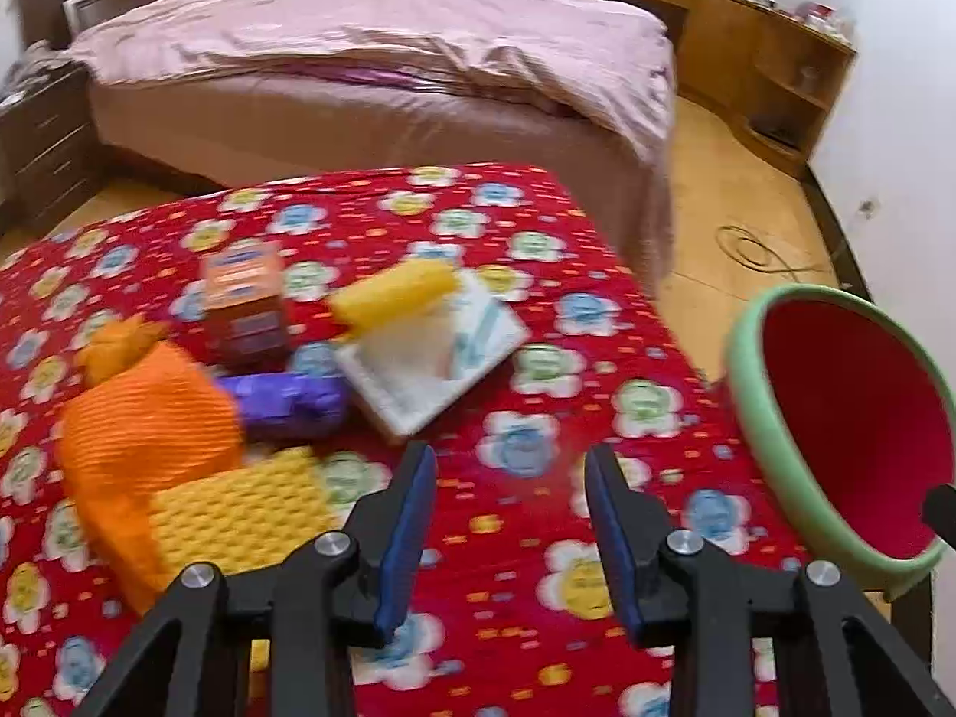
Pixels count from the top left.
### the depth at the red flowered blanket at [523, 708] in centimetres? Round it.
14 cm.

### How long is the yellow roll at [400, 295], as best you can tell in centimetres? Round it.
6 cm.

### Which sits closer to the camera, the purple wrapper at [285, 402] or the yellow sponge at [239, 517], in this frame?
The yellow sponge.

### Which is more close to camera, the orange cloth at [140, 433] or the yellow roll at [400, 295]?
The orange cloth.

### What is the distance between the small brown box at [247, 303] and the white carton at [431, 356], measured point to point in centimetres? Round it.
10 cm.

